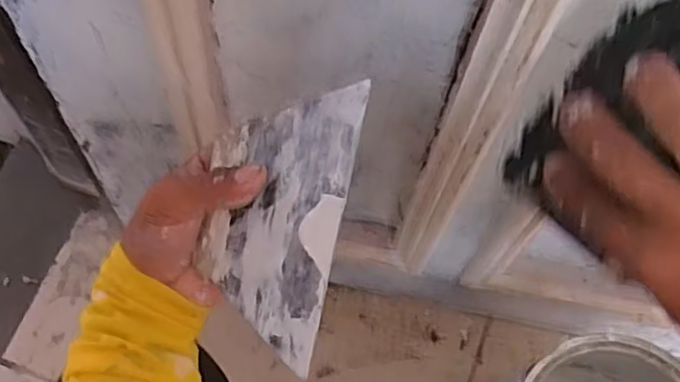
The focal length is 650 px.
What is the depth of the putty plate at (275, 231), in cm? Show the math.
Edges: (367, 78), (303, 378)
Actual size ≈ 16.2 cm
Size in the image = √((367 − 303)² + (378 − 78)²) = 307 px
Distance from the camera = focal length × actual size ÷ size in the image = 650 × 16.2 ÷ 307 = 34.3 cm
